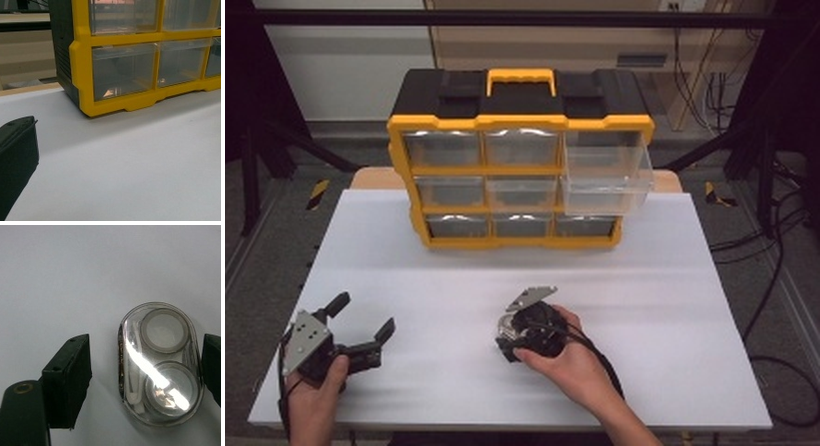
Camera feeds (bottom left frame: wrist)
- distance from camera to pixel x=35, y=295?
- I'd estimate 14.1 cm.
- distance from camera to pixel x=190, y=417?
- I'd estimate 9.2 cm.
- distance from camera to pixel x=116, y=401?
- I'd estimate 10.8 cm.
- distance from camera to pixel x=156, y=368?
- I'd estimate 9.6 cm.
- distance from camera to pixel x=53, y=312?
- I'd estimate 13.4 cm.
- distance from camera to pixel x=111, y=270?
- I'd estimate 14.1 cm.
